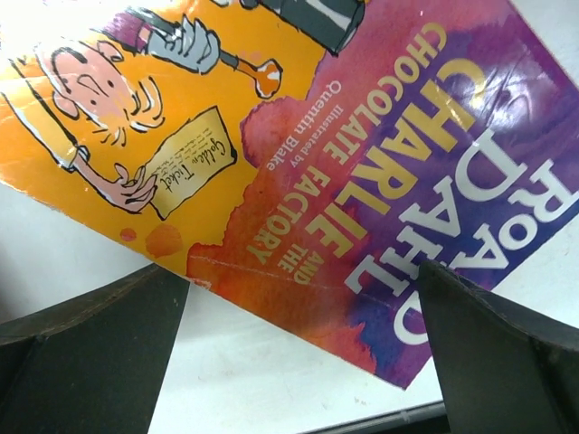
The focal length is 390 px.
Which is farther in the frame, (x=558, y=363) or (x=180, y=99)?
(x=180, y=99)

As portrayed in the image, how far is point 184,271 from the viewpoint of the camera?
0.13m

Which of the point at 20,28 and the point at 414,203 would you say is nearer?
the point at 20,28

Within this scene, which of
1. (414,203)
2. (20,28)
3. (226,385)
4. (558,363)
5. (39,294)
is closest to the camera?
(558,363)

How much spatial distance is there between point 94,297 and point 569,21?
16.7cm

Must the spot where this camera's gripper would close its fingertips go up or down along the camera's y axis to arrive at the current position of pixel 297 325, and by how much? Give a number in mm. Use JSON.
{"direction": "down", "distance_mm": 22}

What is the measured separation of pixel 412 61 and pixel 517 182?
0.198 ft

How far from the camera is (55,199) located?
0.12 meters

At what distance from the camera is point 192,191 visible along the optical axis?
0.402 feet

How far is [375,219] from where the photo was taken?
13.4cm

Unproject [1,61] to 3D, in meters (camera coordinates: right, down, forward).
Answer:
(-0.073, -0.040, 0.105)

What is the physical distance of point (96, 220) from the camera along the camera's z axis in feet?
0.40

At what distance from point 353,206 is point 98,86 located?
82 millimetres

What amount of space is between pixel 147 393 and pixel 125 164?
68 millimetres

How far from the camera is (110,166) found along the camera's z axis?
117mm

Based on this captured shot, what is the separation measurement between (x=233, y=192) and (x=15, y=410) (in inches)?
2.95

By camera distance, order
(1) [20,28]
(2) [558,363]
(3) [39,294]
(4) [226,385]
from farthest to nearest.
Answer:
1. (4) [226,385]
2. (3) [39,294]
3. (1) [20,28]
4. (2) [558,363]

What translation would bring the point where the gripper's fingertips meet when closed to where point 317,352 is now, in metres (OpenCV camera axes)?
(0.008, 0.046, 0.038)

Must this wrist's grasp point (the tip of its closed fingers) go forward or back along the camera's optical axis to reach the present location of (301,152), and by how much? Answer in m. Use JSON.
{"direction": "back", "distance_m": 0.028}

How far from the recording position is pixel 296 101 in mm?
115

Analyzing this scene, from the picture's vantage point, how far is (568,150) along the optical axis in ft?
0.43

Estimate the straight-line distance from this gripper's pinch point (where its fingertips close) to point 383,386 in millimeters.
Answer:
98

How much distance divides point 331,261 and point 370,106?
55 millimetres

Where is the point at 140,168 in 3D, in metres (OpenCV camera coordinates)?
(-0.043, -0.014, 0.118)

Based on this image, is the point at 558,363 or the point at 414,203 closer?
the point at 558,363

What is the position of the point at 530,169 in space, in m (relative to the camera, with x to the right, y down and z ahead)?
(0.086, -0.017, 0.133)

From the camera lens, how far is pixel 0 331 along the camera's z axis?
81 mm
